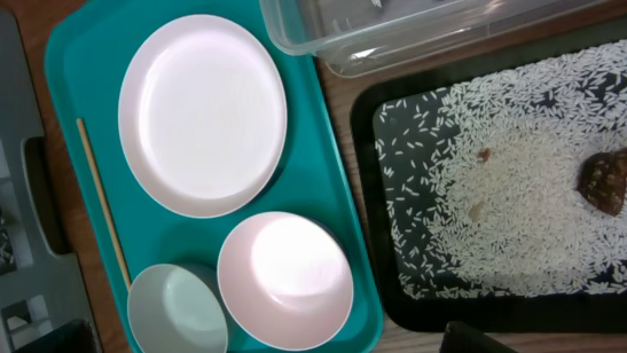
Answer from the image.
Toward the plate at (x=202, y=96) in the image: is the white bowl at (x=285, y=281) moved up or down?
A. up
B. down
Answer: A.
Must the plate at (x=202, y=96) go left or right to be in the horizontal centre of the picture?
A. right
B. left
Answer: A.
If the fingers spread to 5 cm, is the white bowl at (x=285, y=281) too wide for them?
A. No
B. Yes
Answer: B.
